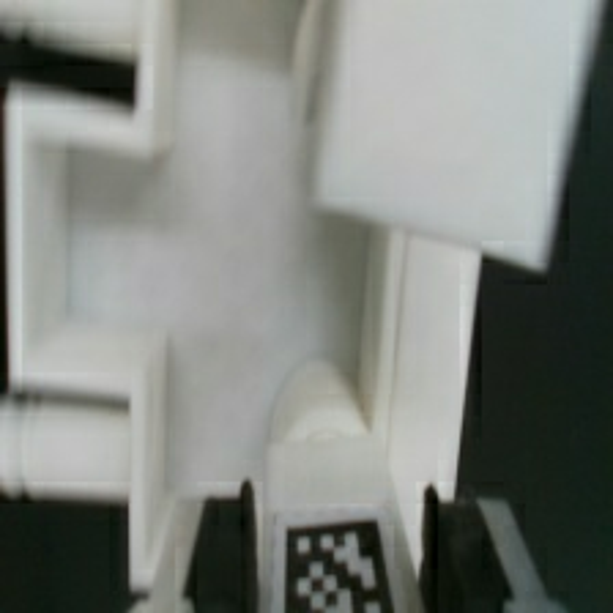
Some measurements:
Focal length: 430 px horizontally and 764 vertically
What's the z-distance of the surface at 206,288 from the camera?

14.1 cm

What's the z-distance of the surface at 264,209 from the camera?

13.9 cm

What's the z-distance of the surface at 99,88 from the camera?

13.0 cm

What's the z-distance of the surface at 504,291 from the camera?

15.0 cm

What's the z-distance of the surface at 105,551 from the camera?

15.0 cm

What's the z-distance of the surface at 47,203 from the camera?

12.1 cm

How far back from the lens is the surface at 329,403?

12.6 cm

